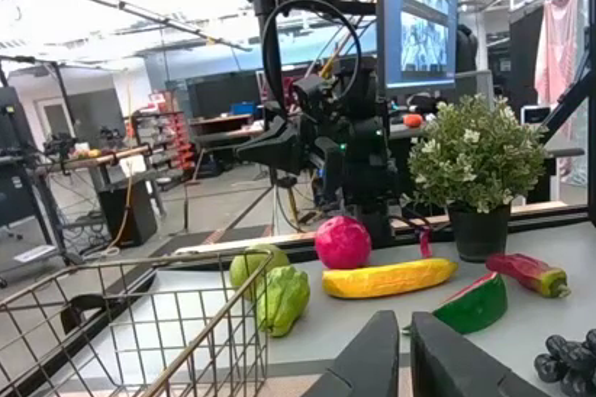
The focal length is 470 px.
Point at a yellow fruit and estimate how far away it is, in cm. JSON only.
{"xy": [374, 281], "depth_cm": 47.2}
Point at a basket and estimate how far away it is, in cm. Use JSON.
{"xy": [119, 354], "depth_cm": 45.3}
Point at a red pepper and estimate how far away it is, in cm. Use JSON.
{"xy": [541, 278], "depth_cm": 42.5}
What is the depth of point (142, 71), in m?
3.904
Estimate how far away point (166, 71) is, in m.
3.932
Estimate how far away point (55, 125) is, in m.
3.729
